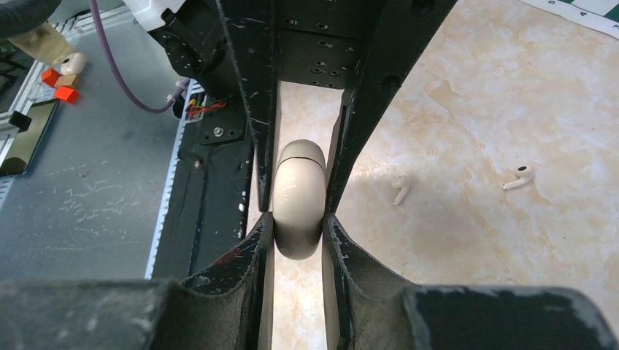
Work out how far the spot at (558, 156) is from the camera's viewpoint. 30.4 cm
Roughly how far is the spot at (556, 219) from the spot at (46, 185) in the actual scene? 70.5 cm
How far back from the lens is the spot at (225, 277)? 7.7 cm
